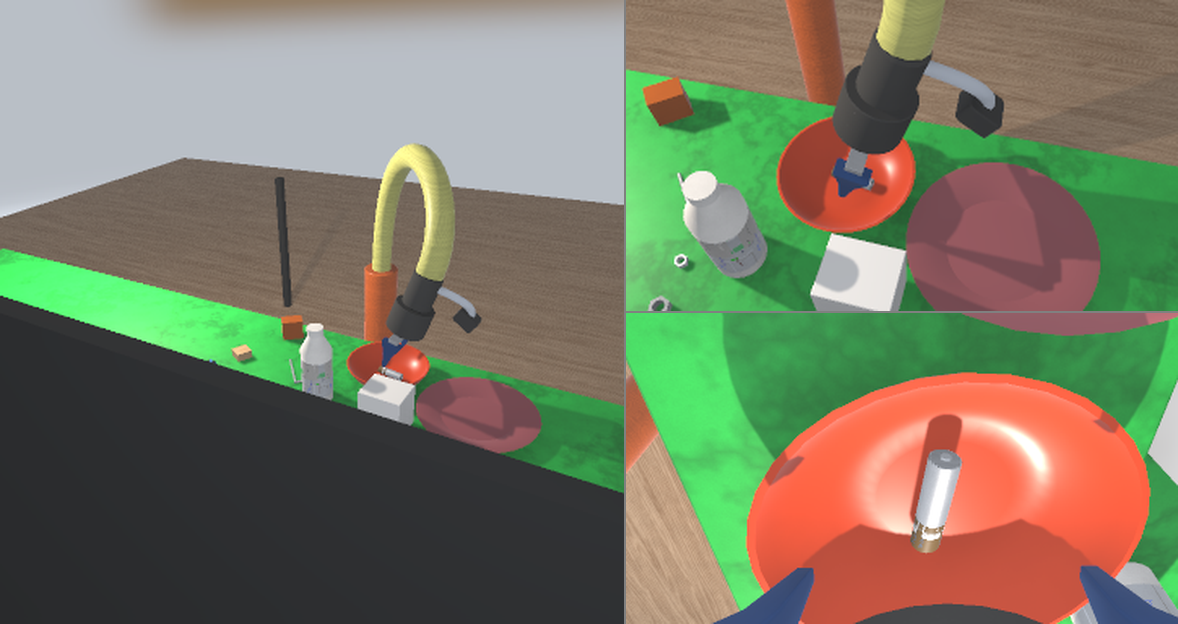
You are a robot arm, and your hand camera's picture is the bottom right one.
Operator: What forward advance puts the fingertips level with the battery? Report lengths in centimetres. A rough figure will do. Answer in JSON.
Robot: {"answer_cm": 3}
Operator: How far am I from the bowl at pixel (1003, 519), measured at the fingertips? Report lengths in centimetres. A rough figure will do. Answer in JSON.
Robot: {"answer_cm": 6}
Operator: Please tell me if, in the camera image, the end effector must shift up or down to be aimed at the battery. Answer in JSON.
Robot: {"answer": "up"}
